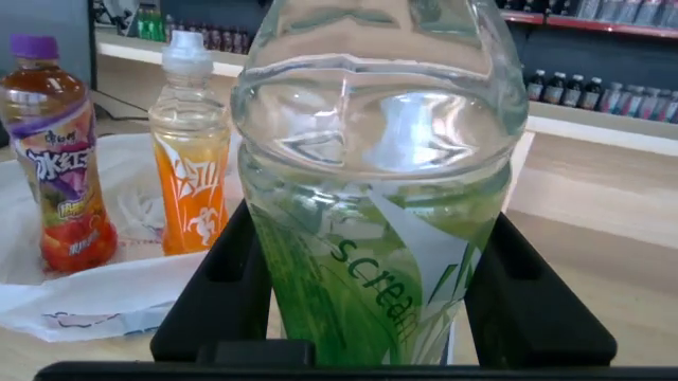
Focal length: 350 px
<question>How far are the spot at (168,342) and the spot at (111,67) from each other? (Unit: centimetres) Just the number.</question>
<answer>81.7</answer>
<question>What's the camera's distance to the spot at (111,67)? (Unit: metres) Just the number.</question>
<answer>0.702</answer>
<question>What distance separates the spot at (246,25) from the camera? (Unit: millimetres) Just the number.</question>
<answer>2012</answer>
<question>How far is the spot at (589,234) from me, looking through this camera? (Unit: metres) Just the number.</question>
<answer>0.516</answer>
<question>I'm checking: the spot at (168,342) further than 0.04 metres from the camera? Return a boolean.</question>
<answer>true</answer>
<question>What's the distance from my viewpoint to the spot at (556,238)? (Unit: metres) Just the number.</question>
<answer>0.495</answer>
